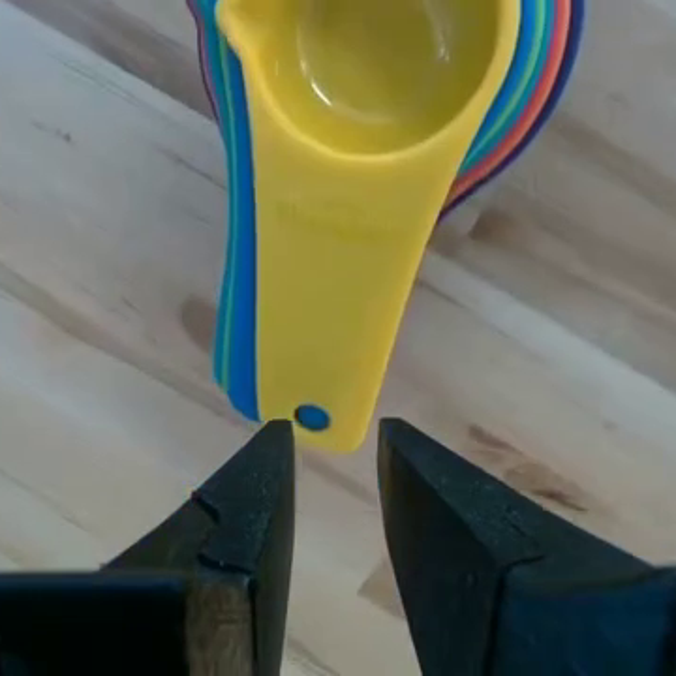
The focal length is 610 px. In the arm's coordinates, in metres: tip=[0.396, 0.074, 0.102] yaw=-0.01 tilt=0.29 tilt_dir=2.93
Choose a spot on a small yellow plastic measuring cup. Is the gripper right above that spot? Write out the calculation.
Small yellow plastic measuring cup: pixel (374, 74)
Spot straight below the gripper: (378, 364)
Offset right in the picture ≈ -0.005 m
Offset up in the picture ≈ 0.067 m
Picture right, in the arm's axes = (cos(yaw), sin(yaw)) = (cos(-0.01), sin(-0.01)) = (1.000, -0.010)
Picture up, in the arm's axes = (-sin(yaw), cos(yaw)) = (0.010, 1.000)
Move = offset right · picture right + offset up · picture up = -0.005 · (1.000, -0.010) + 0.067 · (0.010, 1.000) = (-0.004, 0.067) m
New position = tip + move = (0.396, 0.074) + (-0.004, 0.067) = (0.392, 0.141) m
Distance to move = √((-0.004)² + 0.067²) = 0.067 m
Lined up (within 0.02 m)? 0.067 ≥ 0.02, so no
